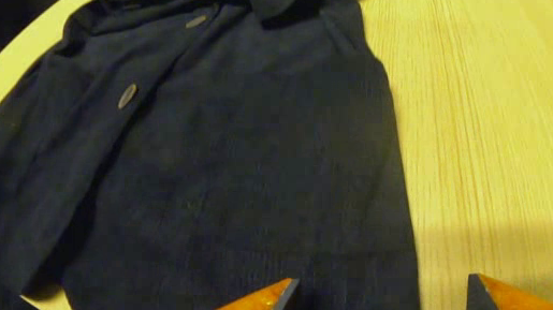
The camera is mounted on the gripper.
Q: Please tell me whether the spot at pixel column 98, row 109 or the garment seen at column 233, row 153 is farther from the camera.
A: spot at pixel column 98, row 109
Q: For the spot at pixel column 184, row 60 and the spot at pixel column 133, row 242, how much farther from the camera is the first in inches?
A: 3.5
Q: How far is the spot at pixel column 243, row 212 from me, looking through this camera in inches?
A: 7.3
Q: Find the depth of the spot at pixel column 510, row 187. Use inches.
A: 6.5
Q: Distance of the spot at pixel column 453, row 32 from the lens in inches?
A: 10.9
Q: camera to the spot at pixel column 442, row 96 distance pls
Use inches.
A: 8.7
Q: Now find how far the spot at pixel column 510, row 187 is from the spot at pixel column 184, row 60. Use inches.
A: 10.1
